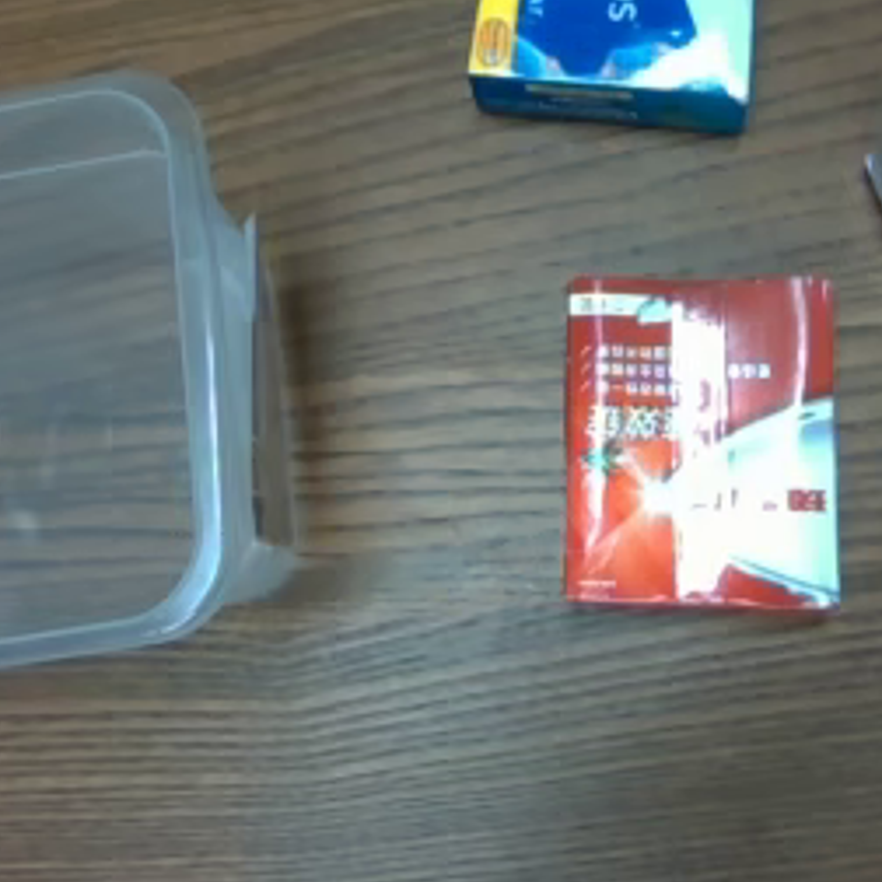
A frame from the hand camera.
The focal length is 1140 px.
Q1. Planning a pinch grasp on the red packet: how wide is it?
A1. around 67 mm

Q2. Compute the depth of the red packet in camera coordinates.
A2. around 302 mm

